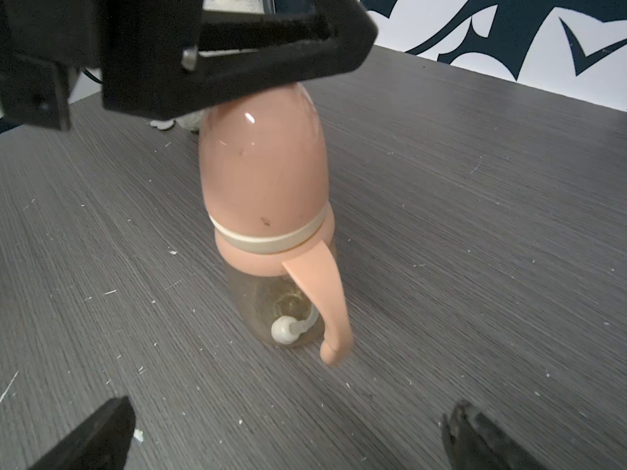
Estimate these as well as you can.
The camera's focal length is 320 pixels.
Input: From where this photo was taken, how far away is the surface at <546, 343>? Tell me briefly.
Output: The surface at <546, 343> sits about 8.2 inches away.
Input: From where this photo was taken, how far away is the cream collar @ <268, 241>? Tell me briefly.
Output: The cream collar @ <268, 241> sits about 5.2 inches away.
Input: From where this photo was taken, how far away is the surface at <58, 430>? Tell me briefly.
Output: The surface at <58, 430> sits about 7.7 inches away.
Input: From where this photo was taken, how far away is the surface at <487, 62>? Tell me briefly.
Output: The surface at <487, 62> sits about 18.5 inches away.
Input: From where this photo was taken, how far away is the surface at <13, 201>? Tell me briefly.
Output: The surface at <13, 201> sits about 13.9 inches away.
